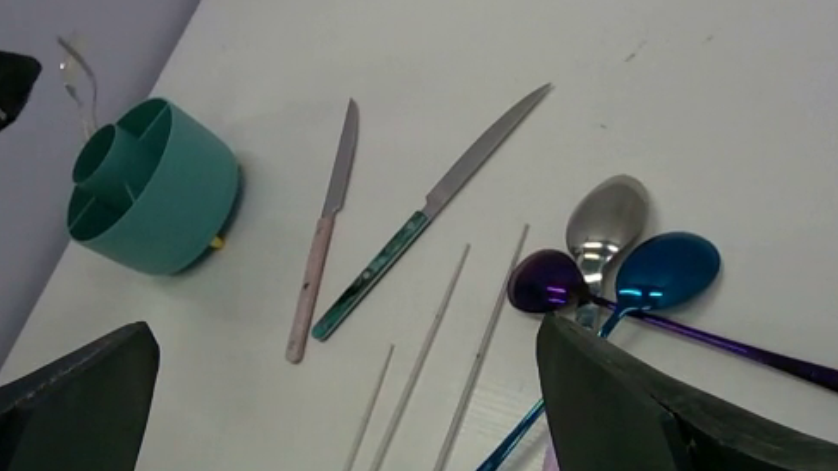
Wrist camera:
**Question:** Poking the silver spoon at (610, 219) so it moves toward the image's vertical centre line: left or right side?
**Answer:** right

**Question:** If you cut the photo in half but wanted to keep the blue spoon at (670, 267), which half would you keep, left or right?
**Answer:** right

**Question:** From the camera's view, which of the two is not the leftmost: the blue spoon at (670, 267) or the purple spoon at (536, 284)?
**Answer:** the blue spoon

